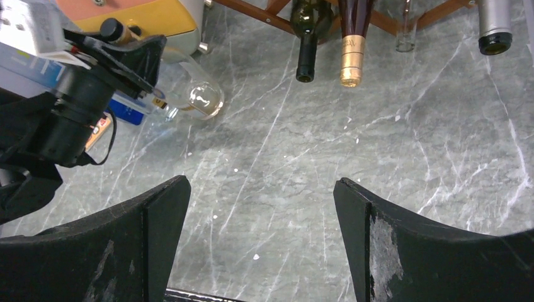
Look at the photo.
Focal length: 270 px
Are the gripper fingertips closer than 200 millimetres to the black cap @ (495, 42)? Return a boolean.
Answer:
false
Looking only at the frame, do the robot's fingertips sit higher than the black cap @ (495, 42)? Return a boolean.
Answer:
false
